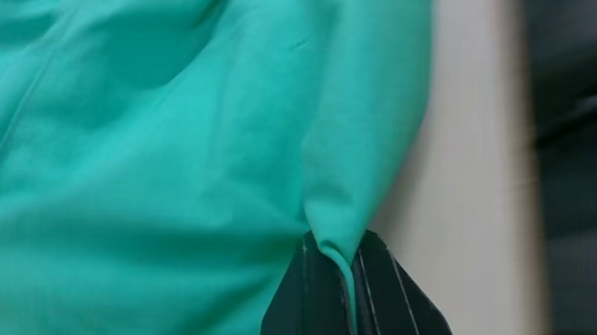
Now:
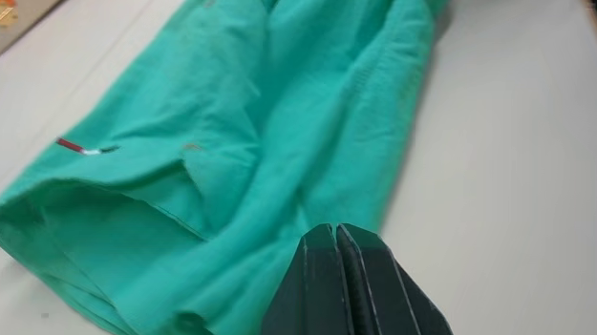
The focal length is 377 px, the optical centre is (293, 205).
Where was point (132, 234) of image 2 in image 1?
out of view
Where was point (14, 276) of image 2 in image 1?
out of view
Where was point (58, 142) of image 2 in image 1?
out of view
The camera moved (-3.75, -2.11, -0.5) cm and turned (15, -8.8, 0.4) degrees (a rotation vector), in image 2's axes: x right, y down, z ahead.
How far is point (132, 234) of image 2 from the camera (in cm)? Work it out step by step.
Same point in image 1: out of view, so can't triangulate
Estimated depth ~ 17.3 cm
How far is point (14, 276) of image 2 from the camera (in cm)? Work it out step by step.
Same point in image 1: out of view, so can't triangulate
Estimated depth ~ 23.5 cm
